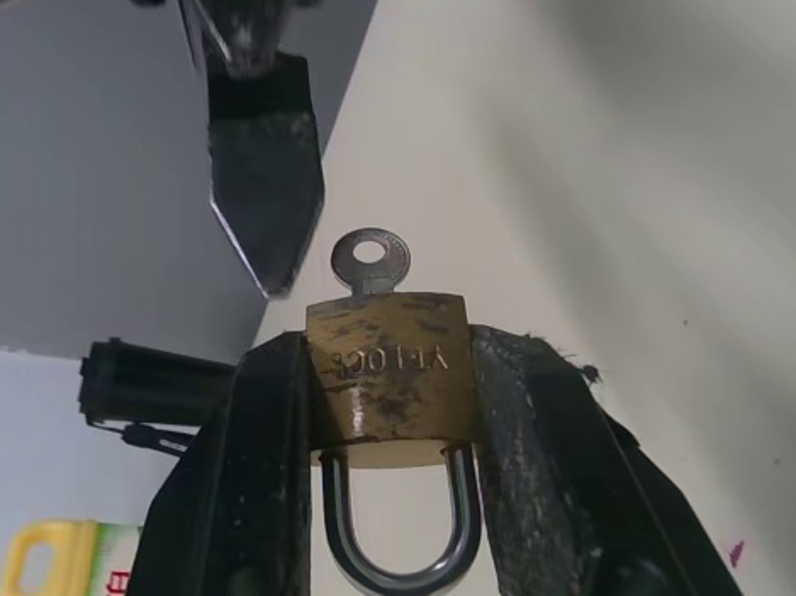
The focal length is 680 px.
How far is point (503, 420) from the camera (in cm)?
8.0
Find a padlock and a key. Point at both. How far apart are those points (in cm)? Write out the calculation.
Padlock: at (389, 386), depth: about 8.8 cm
Key: at (372, 262), depth: about 11.3 cm
Gap across the image: about 1.8 cm
Depth gap = 11.3 - 8.8 = 2.5 cm
Distance = sqrt(gap across the image^2 + depth gap^2) = sqrt(1.8^2 + 2.5^2) = 3.1 cm
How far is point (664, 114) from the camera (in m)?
0.213
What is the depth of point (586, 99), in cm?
25.7
